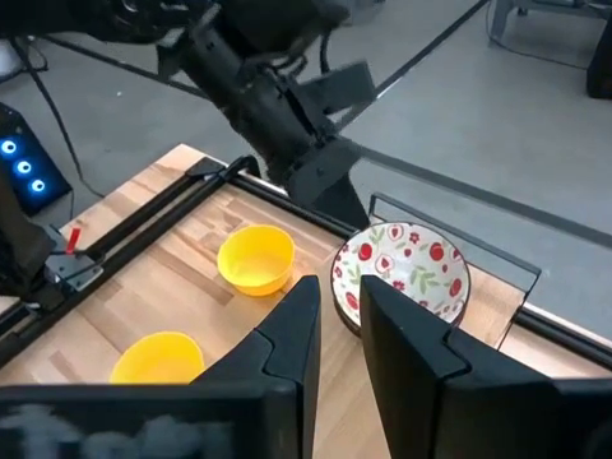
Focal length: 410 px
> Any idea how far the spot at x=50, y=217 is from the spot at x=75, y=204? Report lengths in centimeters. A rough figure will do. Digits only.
14
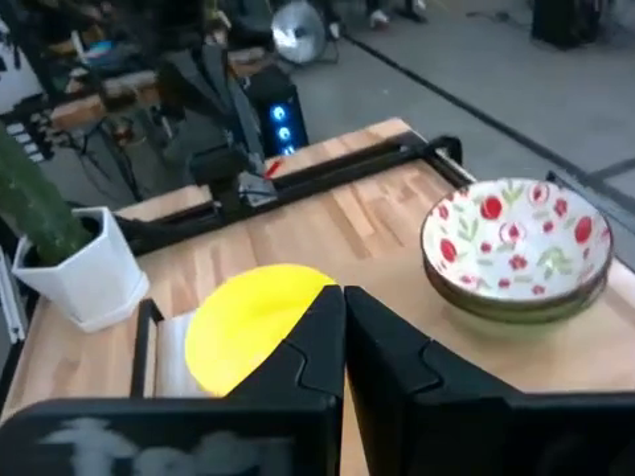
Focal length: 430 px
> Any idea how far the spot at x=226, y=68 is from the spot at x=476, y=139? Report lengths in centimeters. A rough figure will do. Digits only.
239
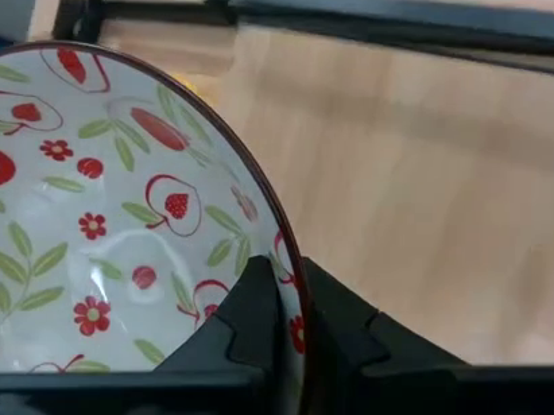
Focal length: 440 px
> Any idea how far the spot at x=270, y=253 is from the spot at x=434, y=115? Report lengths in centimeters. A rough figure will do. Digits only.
14
